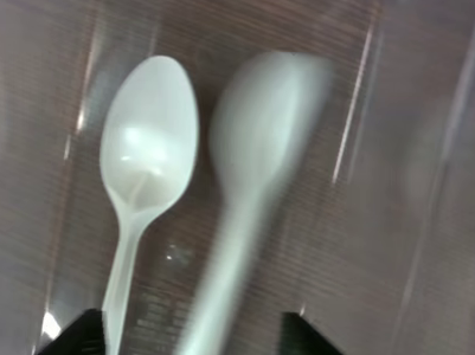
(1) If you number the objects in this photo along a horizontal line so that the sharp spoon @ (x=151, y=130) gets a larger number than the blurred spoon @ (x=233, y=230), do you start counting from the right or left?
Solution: right
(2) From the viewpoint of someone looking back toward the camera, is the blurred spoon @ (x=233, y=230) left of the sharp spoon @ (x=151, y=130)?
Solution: yes
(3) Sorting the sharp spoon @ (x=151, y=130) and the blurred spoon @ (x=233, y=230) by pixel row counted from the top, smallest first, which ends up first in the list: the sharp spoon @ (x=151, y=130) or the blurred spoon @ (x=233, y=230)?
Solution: the sharp spoon
